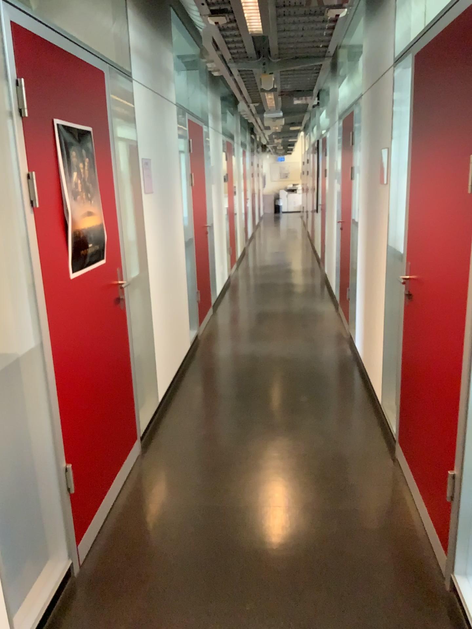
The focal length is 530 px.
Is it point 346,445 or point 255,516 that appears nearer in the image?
point 255,516

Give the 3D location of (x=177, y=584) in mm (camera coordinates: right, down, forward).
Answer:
(-231, 1106, 2096)

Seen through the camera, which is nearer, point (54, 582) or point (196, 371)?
point (54, 582)

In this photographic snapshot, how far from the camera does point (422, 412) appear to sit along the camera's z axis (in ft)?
7.46

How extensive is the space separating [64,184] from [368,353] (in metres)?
2.66

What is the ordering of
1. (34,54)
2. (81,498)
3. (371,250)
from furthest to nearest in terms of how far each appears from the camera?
1. (371,250)
2. (81,498)
3. (34,54)

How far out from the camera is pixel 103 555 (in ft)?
7.47

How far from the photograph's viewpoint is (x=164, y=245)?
4.00 metres

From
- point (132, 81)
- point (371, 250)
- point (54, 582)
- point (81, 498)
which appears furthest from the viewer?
point (371, 250)

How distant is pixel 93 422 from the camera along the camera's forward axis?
241 cm

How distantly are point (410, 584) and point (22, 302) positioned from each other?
5.99 feet

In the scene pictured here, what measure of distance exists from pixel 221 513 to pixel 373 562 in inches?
28.7

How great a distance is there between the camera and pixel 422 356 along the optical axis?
232cm

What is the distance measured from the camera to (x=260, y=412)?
360 centimetres

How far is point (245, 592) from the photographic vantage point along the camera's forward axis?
2.05 metres

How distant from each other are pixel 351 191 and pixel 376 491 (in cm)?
275

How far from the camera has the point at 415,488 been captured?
90.2 inches

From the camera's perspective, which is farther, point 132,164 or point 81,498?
point 132,164

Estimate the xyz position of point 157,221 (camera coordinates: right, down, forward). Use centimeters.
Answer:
(-56, -63, 381)

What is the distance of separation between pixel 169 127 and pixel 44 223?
240 centimetres

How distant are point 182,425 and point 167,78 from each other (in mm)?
2539

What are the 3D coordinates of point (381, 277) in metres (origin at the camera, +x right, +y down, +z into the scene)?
(0.96, -0.20, 3.46)

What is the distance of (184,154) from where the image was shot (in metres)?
4.70
